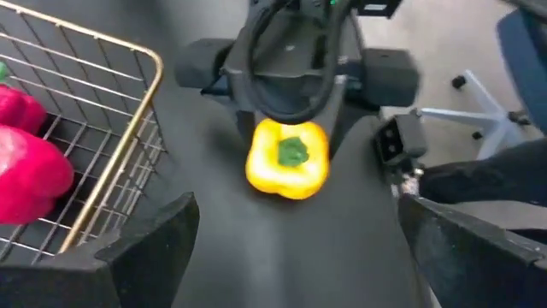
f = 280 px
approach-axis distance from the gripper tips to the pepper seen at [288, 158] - 129 millimeters
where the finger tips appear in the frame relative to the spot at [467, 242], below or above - above
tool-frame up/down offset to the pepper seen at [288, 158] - down: 28 millimeters
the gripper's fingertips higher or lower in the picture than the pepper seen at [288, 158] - lower
